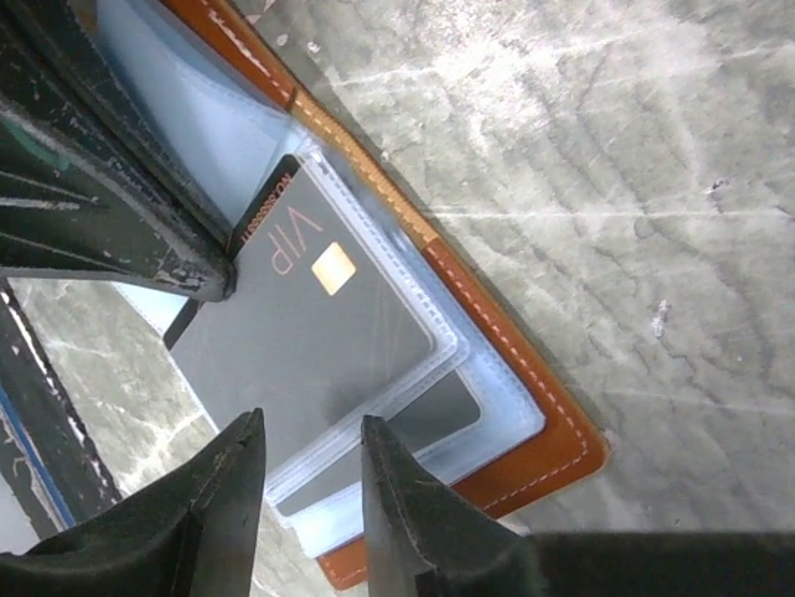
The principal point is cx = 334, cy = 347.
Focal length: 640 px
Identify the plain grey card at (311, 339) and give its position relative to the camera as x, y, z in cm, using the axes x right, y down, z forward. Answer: -0.6, -0.2, 15.9
